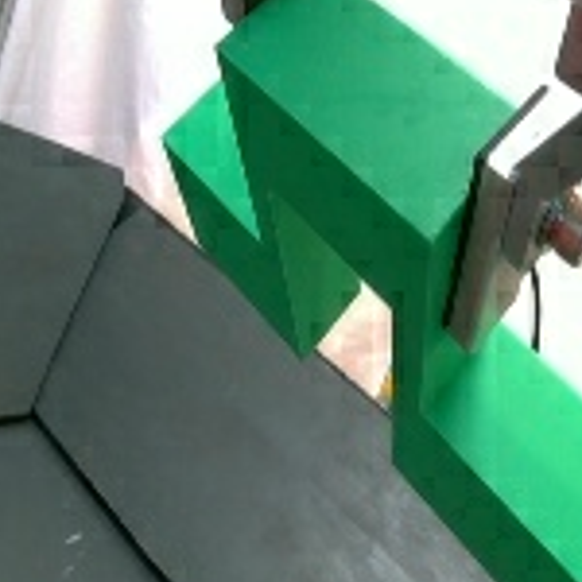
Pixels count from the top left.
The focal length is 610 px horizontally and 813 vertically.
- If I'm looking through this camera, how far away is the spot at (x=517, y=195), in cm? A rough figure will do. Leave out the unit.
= 10
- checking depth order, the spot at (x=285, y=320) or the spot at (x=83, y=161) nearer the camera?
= spot at (x=285, y=320)
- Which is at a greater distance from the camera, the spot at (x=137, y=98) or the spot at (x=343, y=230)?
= spot at (x=137, y=98)
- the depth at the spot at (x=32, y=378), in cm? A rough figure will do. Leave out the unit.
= 55
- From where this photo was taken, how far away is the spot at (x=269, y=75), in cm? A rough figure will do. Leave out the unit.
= 13
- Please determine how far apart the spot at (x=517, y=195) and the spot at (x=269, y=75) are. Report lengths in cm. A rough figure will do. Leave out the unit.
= 6
